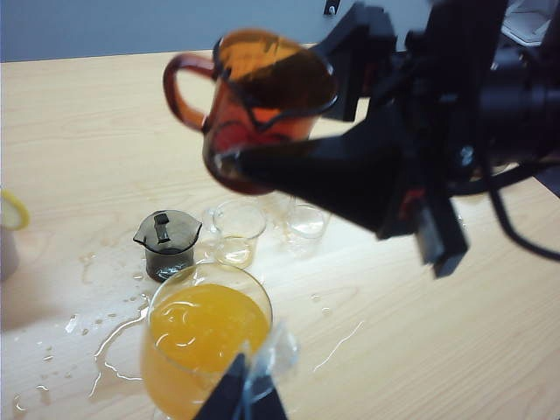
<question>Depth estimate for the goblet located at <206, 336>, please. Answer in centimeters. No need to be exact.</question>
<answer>About 22 centimeters</answer>
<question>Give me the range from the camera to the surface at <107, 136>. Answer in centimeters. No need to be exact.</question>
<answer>About 57 centimeters</answer>
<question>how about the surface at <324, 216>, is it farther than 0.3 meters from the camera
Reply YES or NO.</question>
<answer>YES</answer>
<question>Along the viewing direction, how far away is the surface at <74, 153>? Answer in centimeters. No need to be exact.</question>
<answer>About 54 centimeters</answer>
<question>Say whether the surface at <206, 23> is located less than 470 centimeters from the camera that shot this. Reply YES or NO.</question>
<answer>YES</answer>
